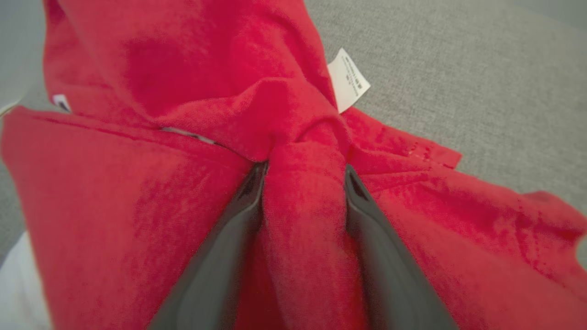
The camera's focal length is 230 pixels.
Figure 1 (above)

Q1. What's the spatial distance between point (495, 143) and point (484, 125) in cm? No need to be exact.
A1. Around 1 cm.

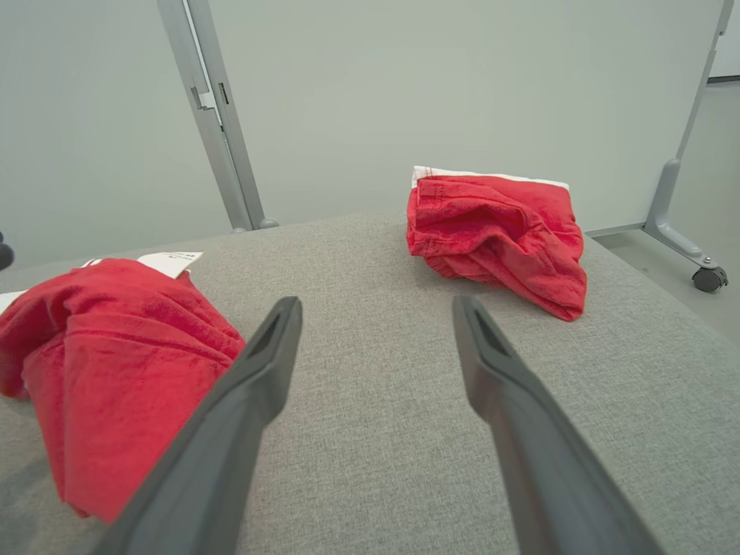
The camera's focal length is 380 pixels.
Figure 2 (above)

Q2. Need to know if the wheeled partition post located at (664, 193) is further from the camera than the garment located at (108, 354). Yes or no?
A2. Yes.

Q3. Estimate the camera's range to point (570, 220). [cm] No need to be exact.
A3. Around 32 cm.

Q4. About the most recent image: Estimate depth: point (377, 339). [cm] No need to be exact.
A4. Around 27 cm.

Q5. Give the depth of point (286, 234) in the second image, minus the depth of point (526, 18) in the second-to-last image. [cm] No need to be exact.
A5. 33 cm.

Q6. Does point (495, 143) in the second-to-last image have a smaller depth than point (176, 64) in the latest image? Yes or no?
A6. Yes.

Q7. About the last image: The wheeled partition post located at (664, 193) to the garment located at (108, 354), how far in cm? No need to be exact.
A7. Around 112 cm.

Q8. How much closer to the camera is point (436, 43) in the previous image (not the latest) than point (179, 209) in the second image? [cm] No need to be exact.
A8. 62 cm.

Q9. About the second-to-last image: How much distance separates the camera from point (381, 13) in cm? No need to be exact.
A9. Around 11 cm.

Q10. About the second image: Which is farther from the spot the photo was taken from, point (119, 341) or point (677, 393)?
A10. Point (677, 393).

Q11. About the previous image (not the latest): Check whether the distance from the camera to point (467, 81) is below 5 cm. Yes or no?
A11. No.

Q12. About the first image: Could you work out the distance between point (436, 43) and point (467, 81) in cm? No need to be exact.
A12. Around 2 cm.

